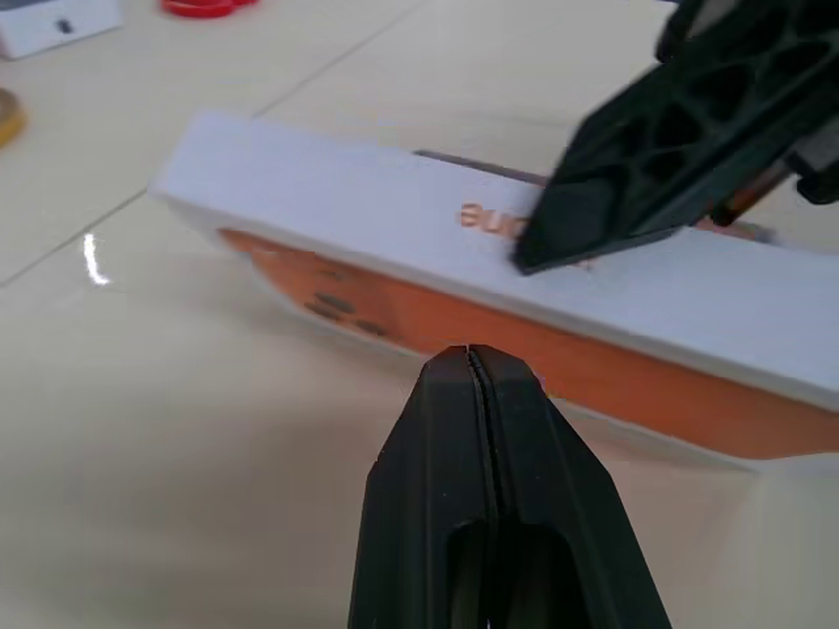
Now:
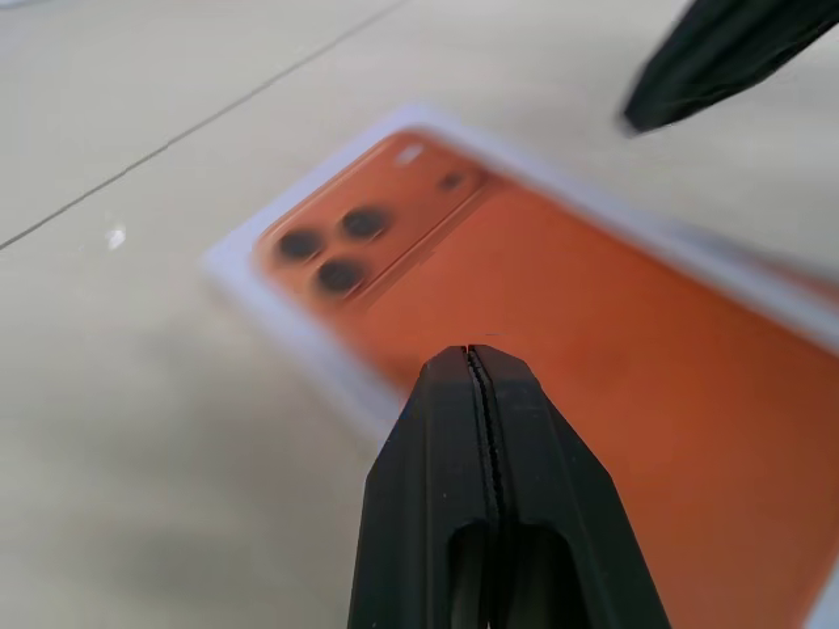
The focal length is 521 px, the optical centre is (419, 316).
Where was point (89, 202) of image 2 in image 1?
[138, 200]
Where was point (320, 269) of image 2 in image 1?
moved
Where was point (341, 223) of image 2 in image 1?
moved
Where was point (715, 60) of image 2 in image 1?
moved
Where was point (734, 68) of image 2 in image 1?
moved
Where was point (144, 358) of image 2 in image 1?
[205, 306]
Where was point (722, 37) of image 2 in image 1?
moved
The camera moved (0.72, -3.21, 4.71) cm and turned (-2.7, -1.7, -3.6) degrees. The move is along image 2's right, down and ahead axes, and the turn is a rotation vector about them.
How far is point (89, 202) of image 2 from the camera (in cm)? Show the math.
Same point in image 1: (138, 200)
Lens distortion: small
With the camera's turn undone = (138, 200) rotated by (2.7, 1.7, 3.6) degrees = (163, 159)
Shift in x = 163 - 89 = 74 px
Pixels from centre = 163 - 419 = -256 px
Depth = (focal length · move right - pixels from centre · move ahead) / shift = (521 · 0.72 - (-256) · 4.71) / 74 = (375.12 - (-1205.76)) / 74 = 1580.88 / 74 = 21.4 cm
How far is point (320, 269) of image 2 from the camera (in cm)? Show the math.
Same point in image 1: it moved, so can't triangulate
Estimated depth ≈ 18.3 cm
